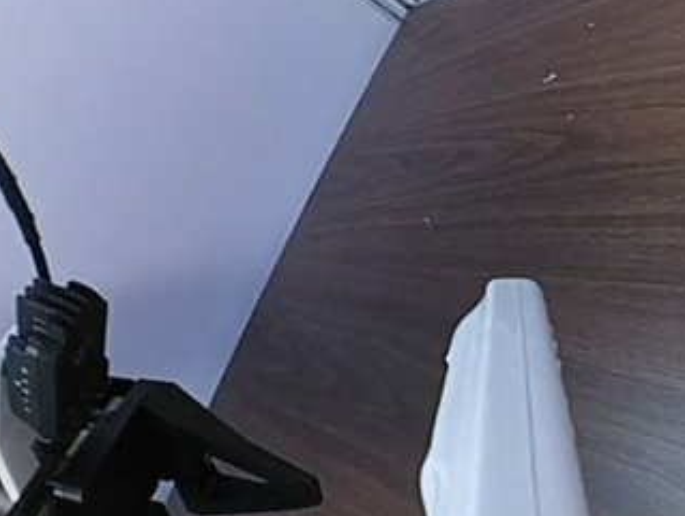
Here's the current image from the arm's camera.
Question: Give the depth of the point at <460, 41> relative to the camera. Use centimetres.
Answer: 67.0 cm or so.

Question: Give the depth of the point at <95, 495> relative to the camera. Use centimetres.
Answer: 26.4 cm or so.

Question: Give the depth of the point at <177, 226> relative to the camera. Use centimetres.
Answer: 79.8 cm or so.

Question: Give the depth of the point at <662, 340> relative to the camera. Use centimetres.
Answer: 30.4 cm or so.

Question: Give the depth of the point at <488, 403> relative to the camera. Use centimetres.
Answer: 9.6 cm or so.

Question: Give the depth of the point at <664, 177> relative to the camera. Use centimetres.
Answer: 34.9 cm or so.

